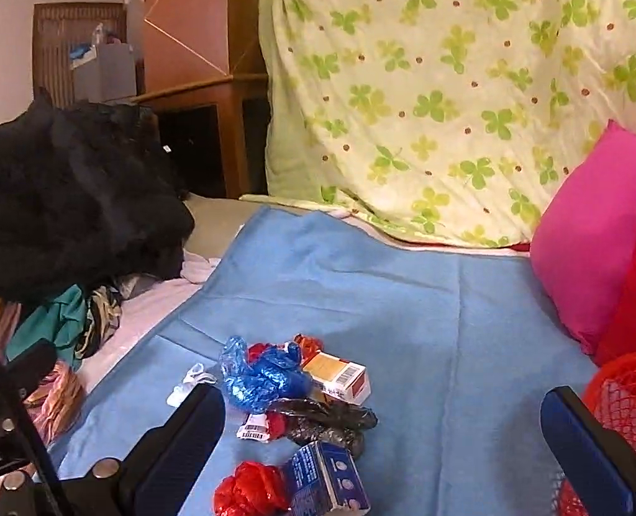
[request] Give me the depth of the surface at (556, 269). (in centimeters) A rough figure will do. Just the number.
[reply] 55
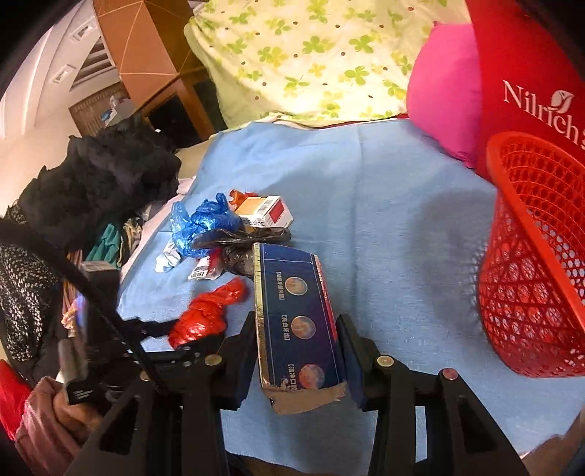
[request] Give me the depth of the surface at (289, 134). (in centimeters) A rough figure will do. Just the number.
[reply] 61
